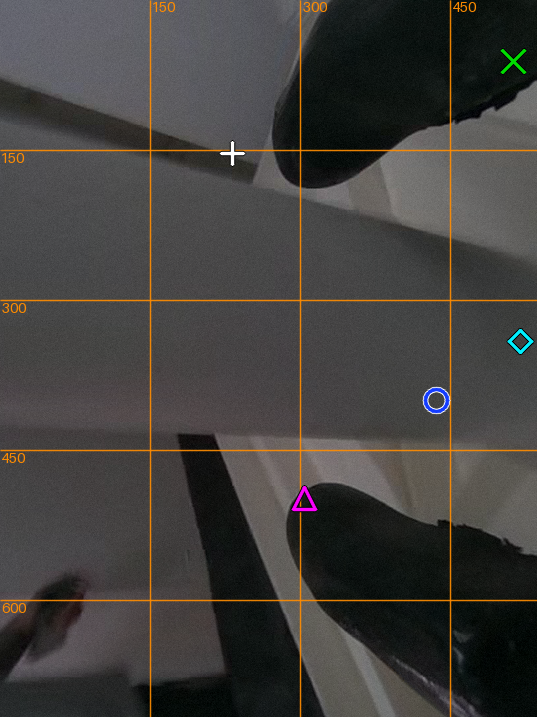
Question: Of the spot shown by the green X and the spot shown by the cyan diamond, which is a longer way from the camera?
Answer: the spot shown by the cyan diamond

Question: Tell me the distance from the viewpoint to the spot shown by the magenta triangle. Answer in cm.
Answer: approximately 8.7 centimetres

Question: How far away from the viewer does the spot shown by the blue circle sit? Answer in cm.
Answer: approximately 9.6 centimetres

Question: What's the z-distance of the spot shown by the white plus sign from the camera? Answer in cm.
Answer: approximately 50.4 centimetres

